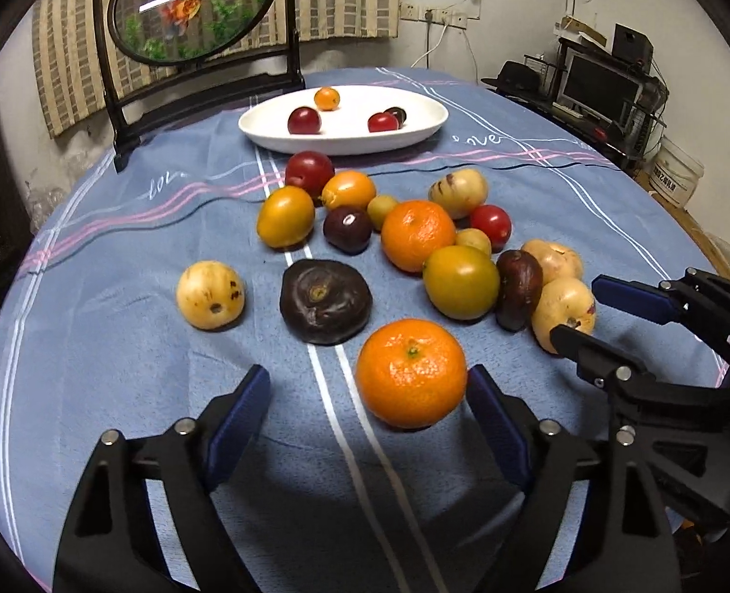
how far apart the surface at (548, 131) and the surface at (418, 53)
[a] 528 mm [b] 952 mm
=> [b]
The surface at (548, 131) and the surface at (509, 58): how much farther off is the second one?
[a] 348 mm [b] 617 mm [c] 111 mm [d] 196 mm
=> [b]
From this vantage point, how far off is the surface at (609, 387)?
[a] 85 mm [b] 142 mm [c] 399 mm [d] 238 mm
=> [a]
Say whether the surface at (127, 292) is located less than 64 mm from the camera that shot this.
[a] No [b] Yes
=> [a]
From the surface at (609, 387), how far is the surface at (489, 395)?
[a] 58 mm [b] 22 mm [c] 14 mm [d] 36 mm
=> [a]
